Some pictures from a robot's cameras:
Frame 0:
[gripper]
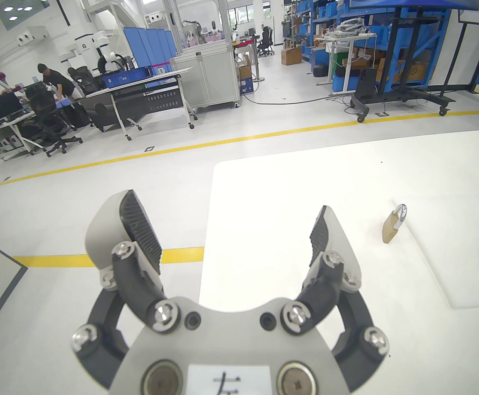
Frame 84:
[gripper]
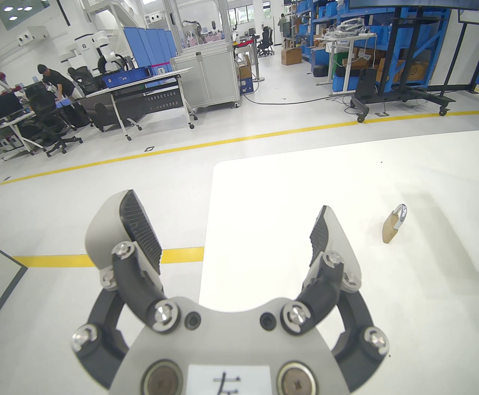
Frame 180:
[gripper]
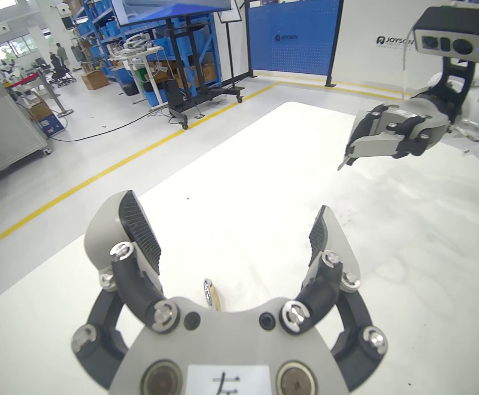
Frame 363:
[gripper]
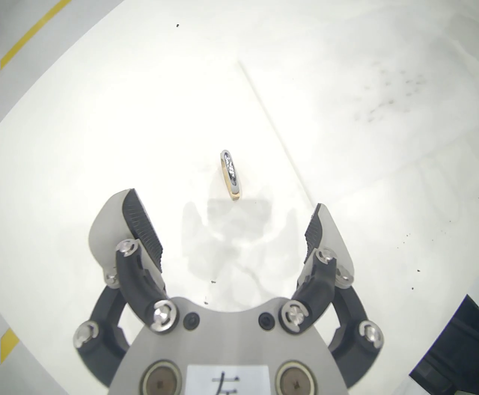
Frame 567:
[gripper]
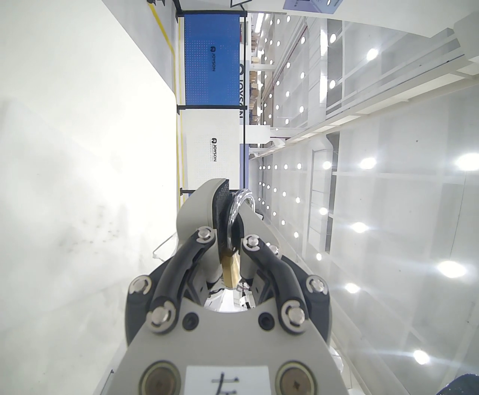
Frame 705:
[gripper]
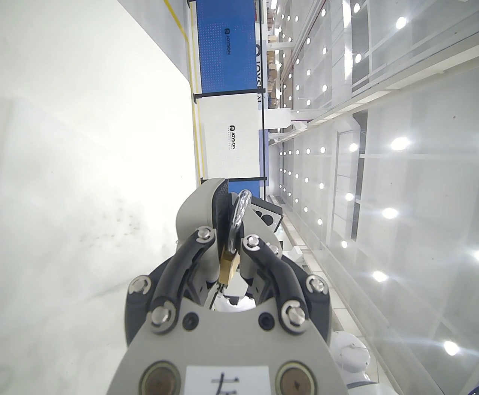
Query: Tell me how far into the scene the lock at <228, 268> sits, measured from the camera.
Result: Depth: 12cm.
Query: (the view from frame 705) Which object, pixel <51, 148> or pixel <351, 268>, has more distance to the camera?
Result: It would be pixel <351, 268>.
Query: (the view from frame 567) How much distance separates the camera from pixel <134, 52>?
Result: About 33cm from the camera.
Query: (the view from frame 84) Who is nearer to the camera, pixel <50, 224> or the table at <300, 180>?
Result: The table at <300, 180>, I think.
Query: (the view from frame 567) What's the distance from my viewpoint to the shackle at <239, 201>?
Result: Maybe 12cm.
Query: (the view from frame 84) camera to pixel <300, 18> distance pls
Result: Roughly 468cm from the viewpoint.
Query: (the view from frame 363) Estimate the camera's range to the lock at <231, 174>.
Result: The depth is 17cm.
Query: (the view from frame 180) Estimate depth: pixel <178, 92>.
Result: Roughly 211cm.
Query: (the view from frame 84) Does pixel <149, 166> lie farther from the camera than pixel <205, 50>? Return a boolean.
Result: false
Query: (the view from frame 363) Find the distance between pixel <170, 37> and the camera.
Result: About 21cm.
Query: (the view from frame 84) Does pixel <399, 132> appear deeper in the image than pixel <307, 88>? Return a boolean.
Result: false
